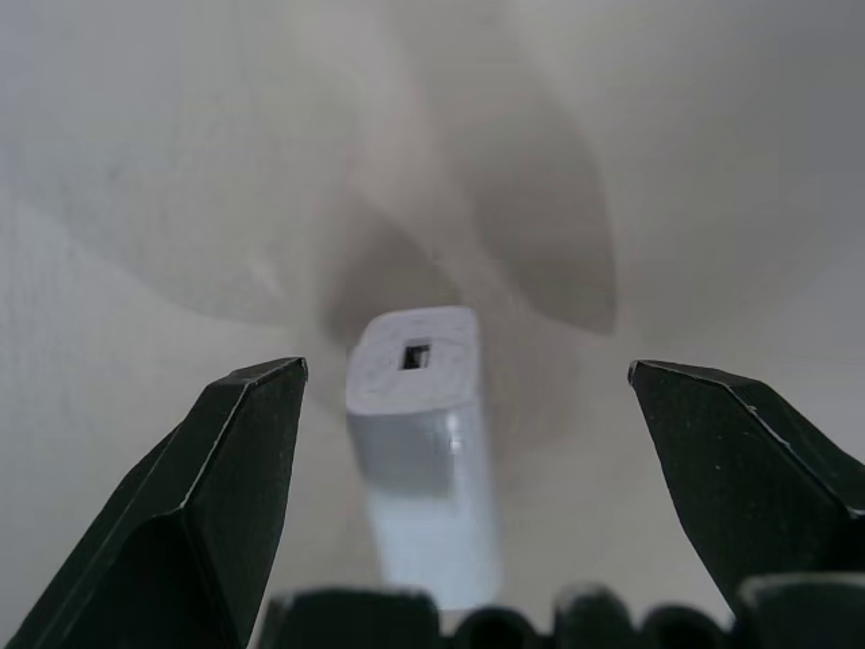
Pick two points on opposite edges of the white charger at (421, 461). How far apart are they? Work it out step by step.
Real size ≈ 2.3 cm
Edges: (359, 467), (488, 455)
Apparent size = √((488 - 359)² + (467 - 455)²) = 130 px
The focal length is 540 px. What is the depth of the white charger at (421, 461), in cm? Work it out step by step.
Distance = focal length · real size / apparent size = 540 · 2.3 / 130 = 9.6 cm
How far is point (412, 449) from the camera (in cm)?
9.0
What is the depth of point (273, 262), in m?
0.109
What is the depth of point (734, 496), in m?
0.074
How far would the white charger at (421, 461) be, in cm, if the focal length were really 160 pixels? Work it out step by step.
Distance = focal length · real size / apparent size = 160 · 2.3 / 130 = 2.8 cm
